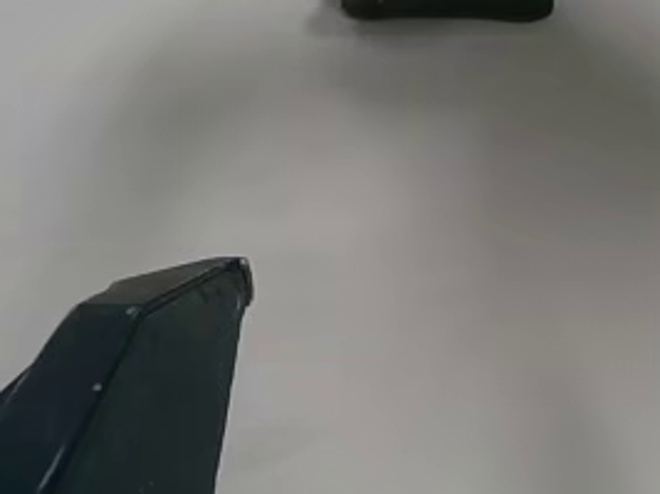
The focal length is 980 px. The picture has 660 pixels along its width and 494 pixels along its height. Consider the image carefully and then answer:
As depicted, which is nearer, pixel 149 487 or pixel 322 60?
pixel 149 487

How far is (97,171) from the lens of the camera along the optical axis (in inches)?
11.15

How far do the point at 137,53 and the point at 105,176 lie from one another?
68 mm

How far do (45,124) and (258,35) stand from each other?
0.07 metres

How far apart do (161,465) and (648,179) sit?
7.42 inches

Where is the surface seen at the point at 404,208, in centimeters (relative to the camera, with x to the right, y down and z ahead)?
(1.9, -1.0, 24.8)

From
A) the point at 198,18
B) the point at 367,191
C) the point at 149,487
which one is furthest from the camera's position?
the point at 198,18

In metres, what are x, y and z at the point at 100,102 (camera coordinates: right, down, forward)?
(-0.069, -0.045, 0.311)

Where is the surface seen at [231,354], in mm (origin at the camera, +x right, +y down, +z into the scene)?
(-10, 11, 103)

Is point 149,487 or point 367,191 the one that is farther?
point 367,191

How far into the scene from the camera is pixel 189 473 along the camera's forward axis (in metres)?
0.09

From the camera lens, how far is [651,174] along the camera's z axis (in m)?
0.24

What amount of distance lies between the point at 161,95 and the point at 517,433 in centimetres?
17.0

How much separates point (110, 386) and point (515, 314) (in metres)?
0.15

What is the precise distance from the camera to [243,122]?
290 millimetres

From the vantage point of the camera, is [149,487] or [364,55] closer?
[149,487]

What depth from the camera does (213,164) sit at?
0.907 ft

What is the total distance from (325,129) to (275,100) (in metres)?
0.03

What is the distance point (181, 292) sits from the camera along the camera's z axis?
3.49 inches

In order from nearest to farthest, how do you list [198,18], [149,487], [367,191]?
[149,487] < [367,191] < [198,18]

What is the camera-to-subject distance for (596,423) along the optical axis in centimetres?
18.7

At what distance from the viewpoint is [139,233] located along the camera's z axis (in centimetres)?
25.9

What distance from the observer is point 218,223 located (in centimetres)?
25.7
